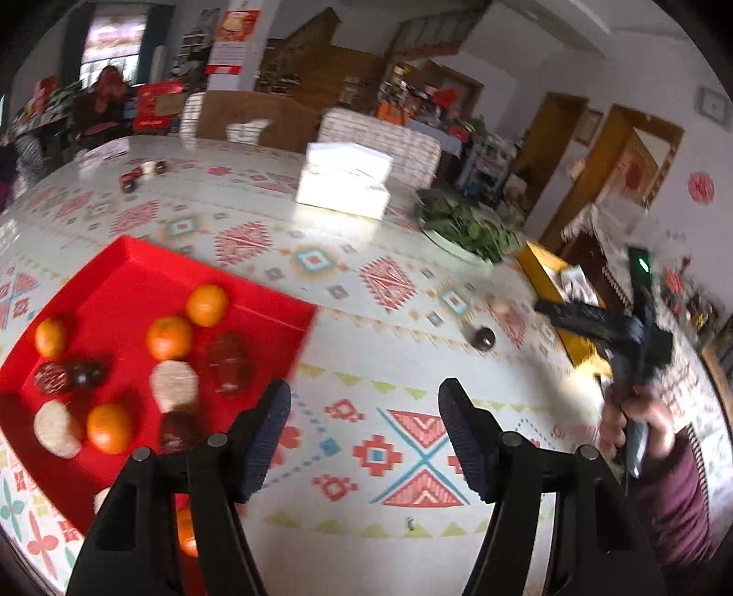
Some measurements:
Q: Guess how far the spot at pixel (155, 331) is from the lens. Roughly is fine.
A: approx. 160mm
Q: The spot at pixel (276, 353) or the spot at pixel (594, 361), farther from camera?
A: the spot at pixel (594, 361)
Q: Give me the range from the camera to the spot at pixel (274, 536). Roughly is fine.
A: approx. 123mm
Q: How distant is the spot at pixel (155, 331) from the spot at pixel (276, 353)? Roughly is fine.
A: approx. 99mm
